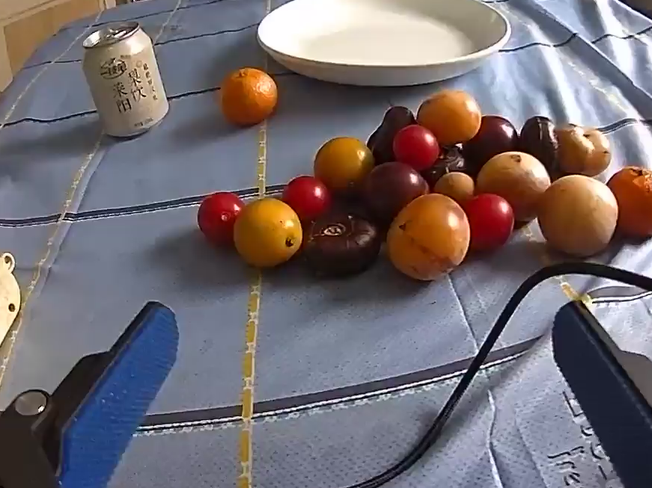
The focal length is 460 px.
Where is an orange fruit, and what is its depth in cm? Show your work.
Position in the image: (248, 90)
Opposite edges: (219, 96), (277, 96)
Span in pixels = 277 − 219 = 58 px
Real span ≈ 4.7 cm
Distance = focal length × real span ÷ span in pixels = 460 × 4.7 ÷ 58 = 37.3 cm
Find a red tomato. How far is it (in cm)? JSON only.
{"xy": [218, 211], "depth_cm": 25.1}
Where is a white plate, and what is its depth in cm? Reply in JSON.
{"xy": [347, 36], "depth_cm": 49.5}
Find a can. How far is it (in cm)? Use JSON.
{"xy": [123, 76], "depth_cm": 33.3}
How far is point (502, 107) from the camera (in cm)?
37.4
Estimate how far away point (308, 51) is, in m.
0.466
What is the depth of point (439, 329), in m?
0.203
